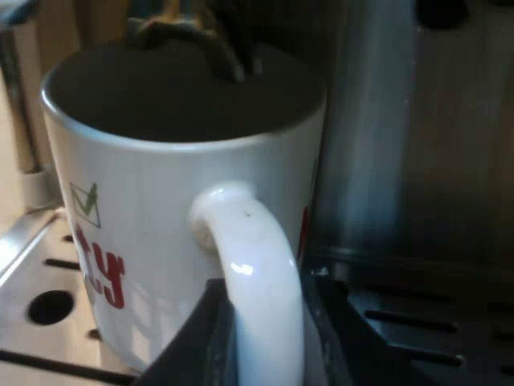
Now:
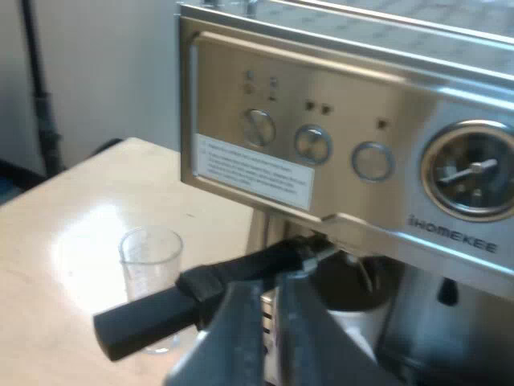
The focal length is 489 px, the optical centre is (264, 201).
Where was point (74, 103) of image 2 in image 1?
out of view
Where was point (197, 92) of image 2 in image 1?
out of view
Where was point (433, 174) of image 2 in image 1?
out of view
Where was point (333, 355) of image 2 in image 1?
on the gripper
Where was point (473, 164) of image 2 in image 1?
out of view
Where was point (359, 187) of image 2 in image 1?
out of view
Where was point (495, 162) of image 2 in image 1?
out of view
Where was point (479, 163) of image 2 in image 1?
out of view
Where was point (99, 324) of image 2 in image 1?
out of view
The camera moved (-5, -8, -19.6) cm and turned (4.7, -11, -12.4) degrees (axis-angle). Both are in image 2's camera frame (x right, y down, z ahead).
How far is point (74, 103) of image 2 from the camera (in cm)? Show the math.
In image 1: out of view, so can't triangulate
Depth ~ 148.6 cm
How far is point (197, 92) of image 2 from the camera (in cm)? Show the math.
In image 1: out of view, so can't triangulate
Depth ~ 25.2 cm
